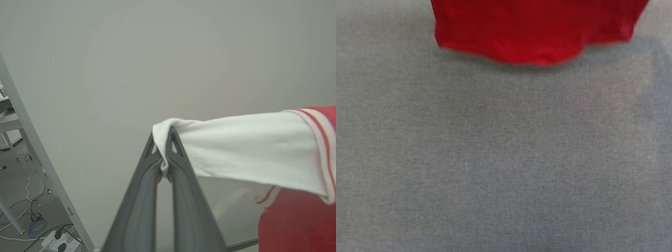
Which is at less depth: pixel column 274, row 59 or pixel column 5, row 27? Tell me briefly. Pixel column 5, row 27 is nearer the lens.
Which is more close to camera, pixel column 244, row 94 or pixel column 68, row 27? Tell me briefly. Pixel column 68, row 27, by the look of it.
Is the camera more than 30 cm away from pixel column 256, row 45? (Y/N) Y
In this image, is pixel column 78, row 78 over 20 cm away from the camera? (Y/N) Y
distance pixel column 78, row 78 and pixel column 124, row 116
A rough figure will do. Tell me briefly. About 13 cm, straight-line.
